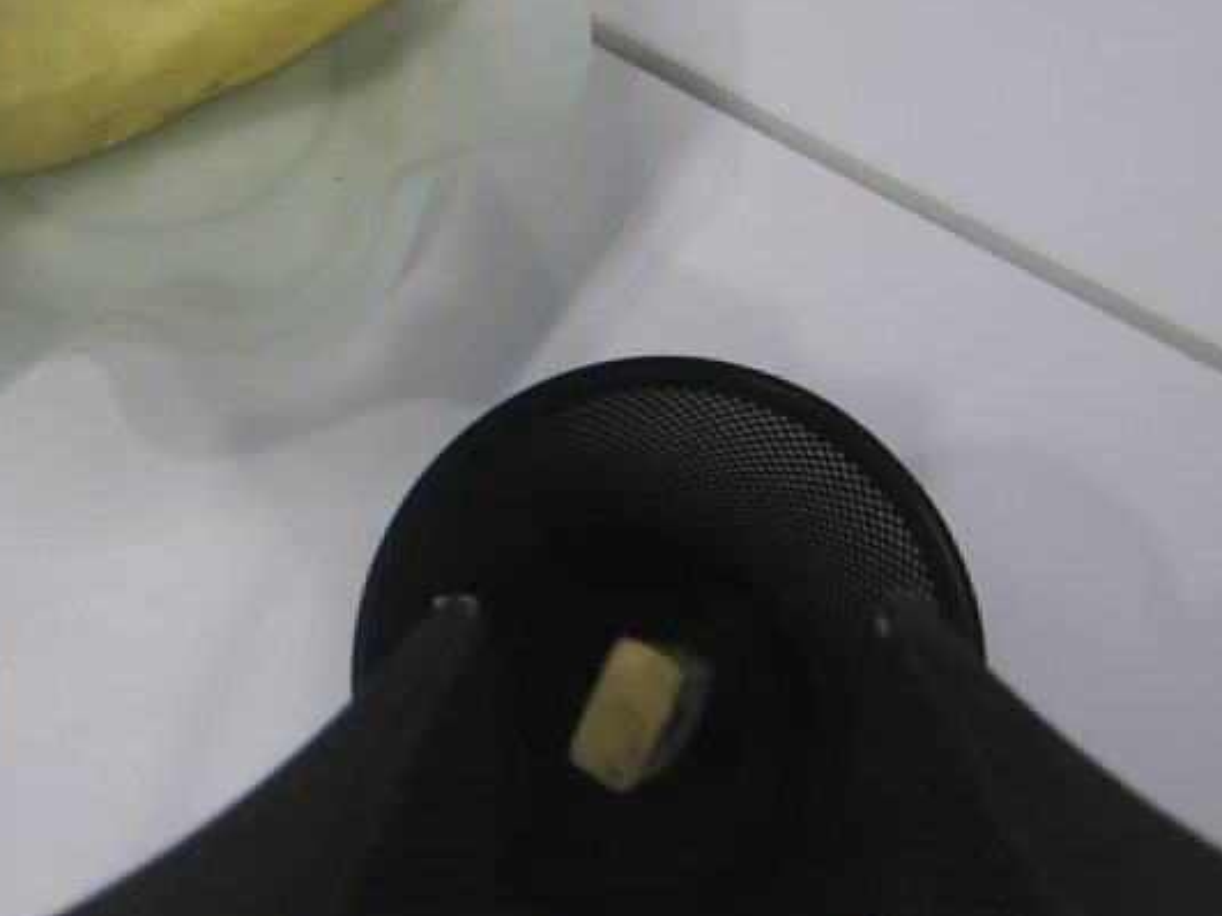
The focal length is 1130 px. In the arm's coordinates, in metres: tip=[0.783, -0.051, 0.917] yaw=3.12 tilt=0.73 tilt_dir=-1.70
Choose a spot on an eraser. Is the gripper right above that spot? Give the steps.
Eraser: pixel (629, 714)
Where the gripper would land: (616, 675)
Gap right in the image ≈ 0.002 m
Gap up in the image ≈ -0.007 m
Image right, in the arm's axes = (cos(yaw), sin(yaw)) = (cos(3.12), sin(3.12)) = (-1.000, 0.022)
Image up, in the arm's axes = (-sin(yaw), cos(yaw)) = (-0.022, -1.000)
Move = gap right × image right + gap up × image up = 0.002 × (-1.000, 0.022) + (-0.007) × (-0.022, -1.000) = (-0.002, 0.007) m
Goal = tip + move = (0.783, -0.051) + (-0.002, 0.007) = (0.781, -0.044) m
Distance to move = √((-0.002)² + 0.007²) = 0.007 m
Lined up (within 0.02 m)? 0.007 < 0.02, so yes
